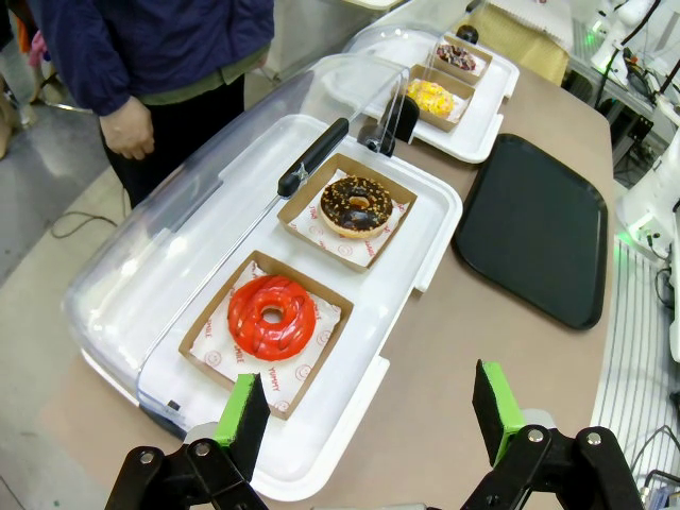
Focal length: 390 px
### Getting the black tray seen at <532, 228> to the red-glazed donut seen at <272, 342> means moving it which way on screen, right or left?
left

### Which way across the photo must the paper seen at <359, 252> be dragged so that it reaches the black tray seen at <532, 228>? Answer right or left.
right

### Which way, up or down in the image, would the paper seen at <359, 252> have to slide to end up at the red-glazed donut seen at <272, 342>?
down

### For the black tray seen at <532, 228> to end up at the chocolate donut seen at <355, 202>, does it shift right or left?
left

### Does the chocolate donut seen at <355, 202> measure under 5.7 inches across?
yes

